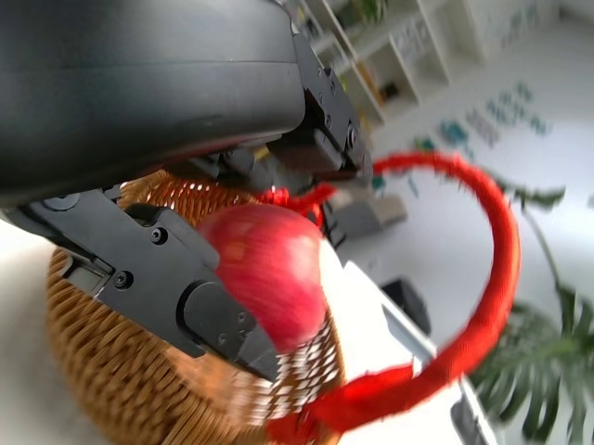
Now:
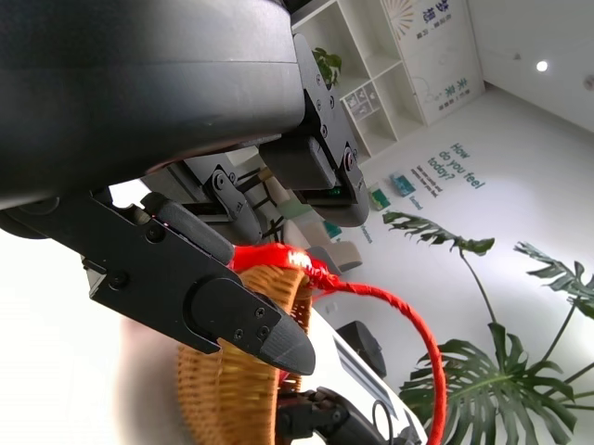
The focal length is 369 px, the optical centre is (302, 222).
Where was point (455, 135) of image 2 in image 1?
[519, 74]
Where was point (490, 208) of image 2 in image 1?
[557, 156]
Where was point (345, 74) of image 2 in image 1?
[393, 10]
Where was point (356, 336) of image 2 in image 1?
[401, 293]
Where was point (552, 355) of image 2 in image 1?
out of view
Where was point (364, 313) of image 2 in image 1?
[409, 266]
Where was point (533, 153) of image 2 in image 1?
out of view
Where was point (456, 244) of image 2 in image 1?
[518, 196]
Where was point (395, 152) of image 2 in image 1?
[448, 96]
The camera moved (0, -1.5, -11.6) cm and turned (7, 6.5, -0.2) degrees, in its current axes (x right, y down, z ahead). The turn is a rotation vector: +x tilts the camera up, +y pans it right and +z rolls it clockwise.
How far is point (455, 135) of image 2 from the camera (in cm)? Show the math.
In image 1: (519, 74)
Lens distortion: small
Without the rotation = (519, 74) rotated by (-7, -6.5, 0.2) degrees = (459, 131)
Disparity in x = 459 - 455 = 4 px, too small to triangulate
Depth ≈ 370.4 cm
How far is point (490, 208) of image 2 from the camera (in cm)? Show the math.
In image 1: (557, 156)
Lens distortion: small
Without the rotation = (557, 156) rotated by (-7, -6.5, 0.2) degrees = (497, 205)
Disparity in x = 497 - 490 = 7 px, too small to triangulate
Depth ≈ 298.7 cm
